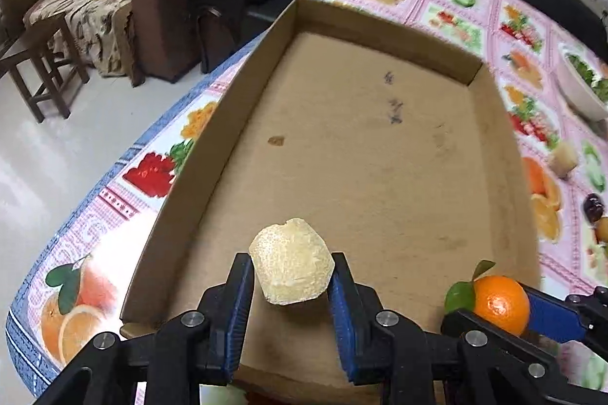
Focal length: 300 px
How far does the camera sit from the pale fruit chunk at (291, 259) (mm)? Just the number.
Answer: 103
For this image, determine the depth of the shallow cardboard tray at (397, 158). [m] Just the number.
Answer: 0.20
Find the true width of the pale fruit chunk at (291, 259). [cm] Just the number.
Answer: 3
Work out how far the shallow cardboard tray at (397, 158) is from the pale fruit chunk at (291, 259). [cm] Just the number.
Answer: 13
